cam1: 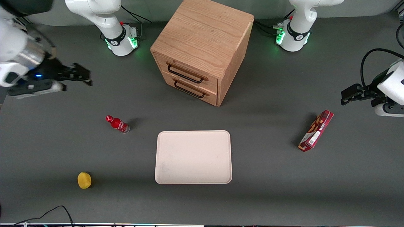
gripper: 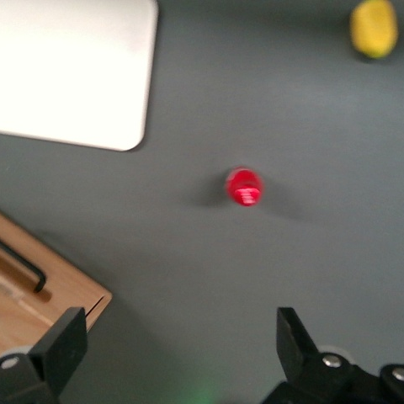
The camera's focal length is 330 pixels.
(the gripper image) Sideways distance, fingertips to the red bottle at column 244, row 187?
right by 0.066 m
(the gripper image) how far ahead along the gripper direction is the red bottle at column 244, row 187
about 0.262 m
